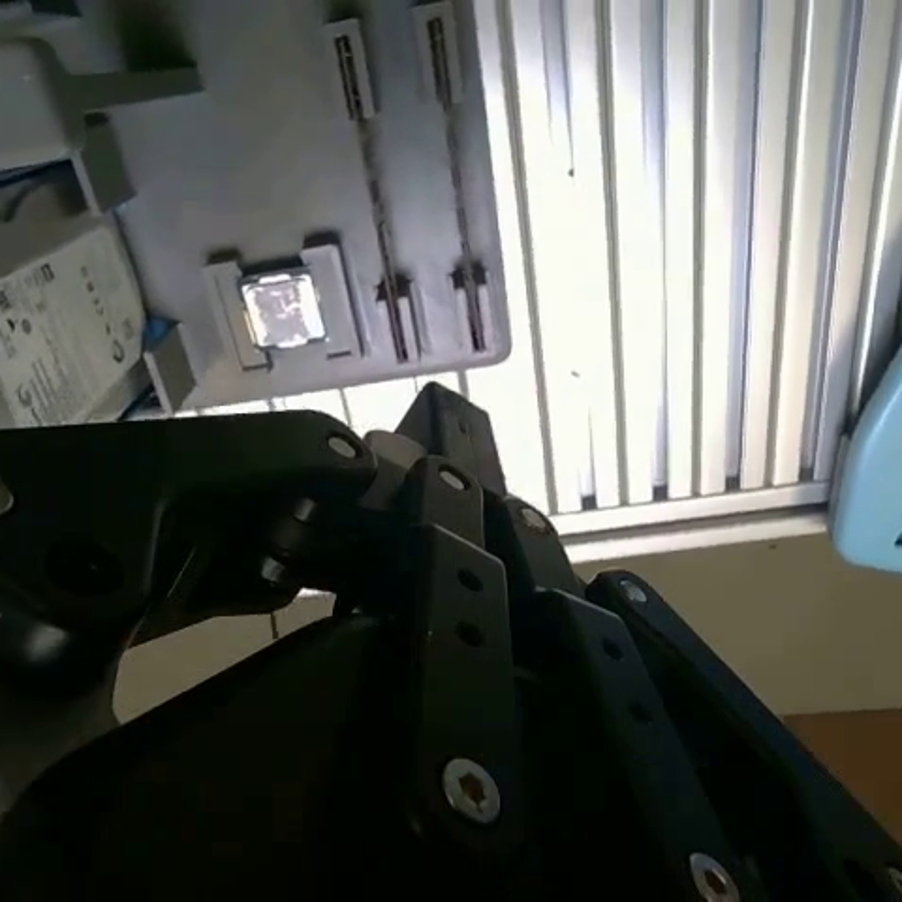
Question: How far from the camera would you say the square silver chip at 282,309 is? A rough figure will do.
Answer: 14 inches

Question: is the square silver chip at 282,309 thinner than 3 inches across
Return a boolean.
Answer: true

